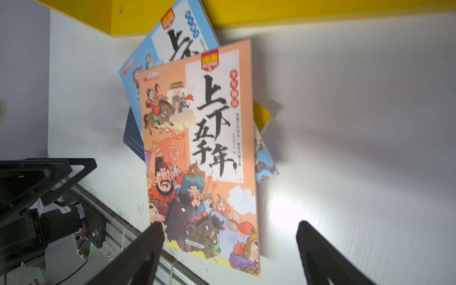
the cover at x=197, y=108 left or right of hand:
left
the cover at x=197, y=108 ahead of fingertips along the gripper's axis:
5.1 inches
